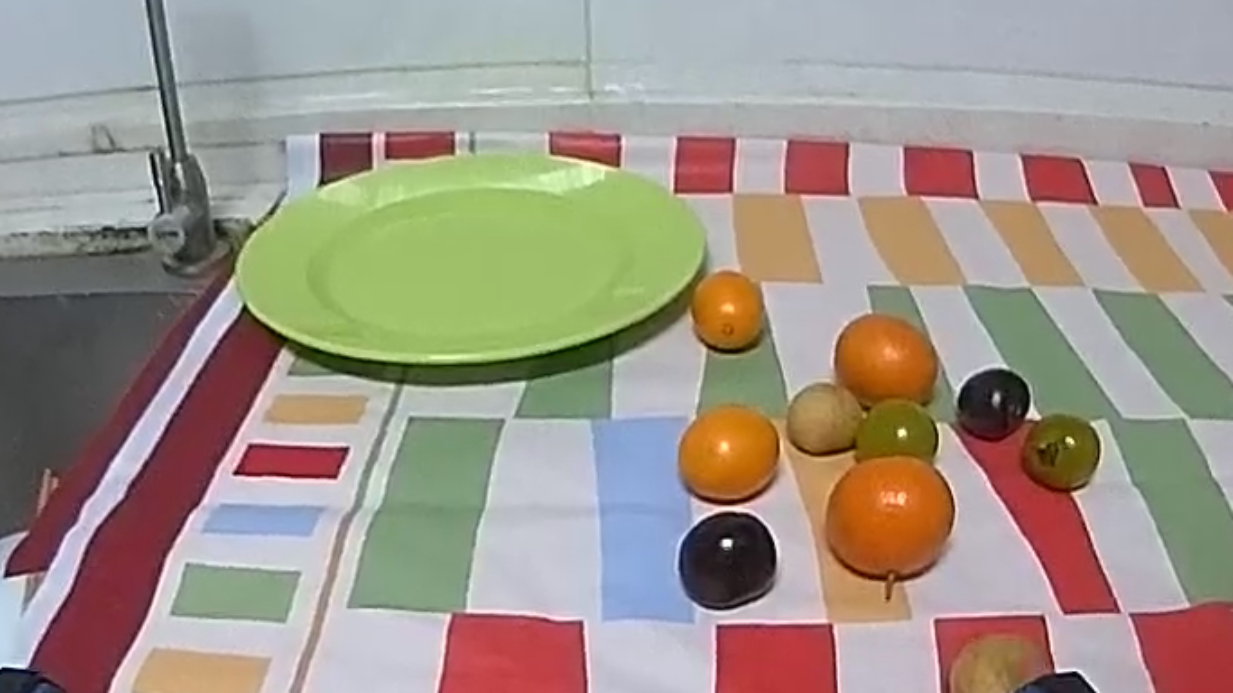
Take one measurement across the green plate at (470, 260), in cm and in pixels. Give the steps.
Physical span ~ 21.8 cm
Edges: (233, 279), (704, 242)
Span in pixels = sqrt((704 - 233)**2 + (279 - 242)**2) = 472 px
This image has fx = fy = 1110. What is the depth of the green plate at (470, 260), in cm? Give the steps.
Depth = focal length * physical span / span in pixels = 1110 * 21.8 / 472 = 51.3 cm
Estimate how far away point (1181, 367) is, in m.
0.43
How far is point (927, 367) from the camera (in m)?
0.40
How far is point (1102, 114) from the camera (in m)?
0.60
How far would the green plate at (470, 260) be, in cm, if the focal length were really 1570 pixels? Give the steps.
Depth = focal length * physical span / span in pixels = 1570 * 21.8 / 472 = 72.5 cm
